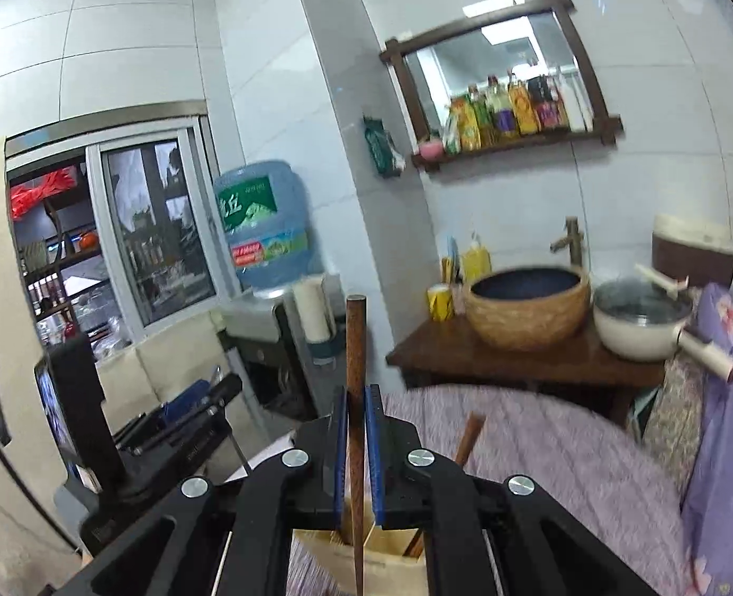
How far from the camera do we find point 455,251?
1.199 metres

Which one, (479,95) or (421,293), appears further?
(421,293)

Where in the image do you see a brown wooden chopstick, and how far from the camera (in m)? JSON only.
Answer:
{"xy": [355, 352], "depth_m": 0.117}

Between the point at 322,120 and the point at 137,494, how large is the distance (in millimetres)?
1001

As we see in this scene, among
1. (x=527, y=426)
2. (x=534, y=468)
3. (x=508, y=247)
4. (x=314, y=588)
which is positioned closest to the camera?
(x=314, y=588)

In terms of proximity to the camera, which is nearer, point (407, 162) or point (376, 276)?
point (376, 276)

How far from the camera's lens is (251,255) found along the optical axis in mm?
914

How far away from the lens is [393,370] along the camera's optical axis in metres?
1.068

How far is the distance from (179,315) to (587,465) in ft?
3.908

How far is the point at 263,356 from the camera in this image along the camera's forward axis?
0.986 m

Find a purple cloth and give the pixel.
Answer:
(539, 478)

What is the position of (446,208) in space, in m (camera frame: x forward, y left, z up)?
(1.177, -0.302, 0.338)

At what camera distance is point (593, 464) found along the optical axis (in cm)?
37.1

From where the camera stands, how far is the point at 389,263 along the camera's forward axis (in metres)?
1.020

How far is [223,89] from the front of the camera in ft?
3.457

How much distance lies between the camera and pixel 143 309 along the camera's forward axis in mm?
899

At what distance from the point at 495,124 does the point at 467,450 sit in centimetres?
99.2

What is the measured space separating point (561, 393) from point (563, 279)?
0.353 metres

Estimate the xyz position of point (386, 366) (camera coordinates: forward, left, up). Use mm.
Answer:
(1080, -68, -228)
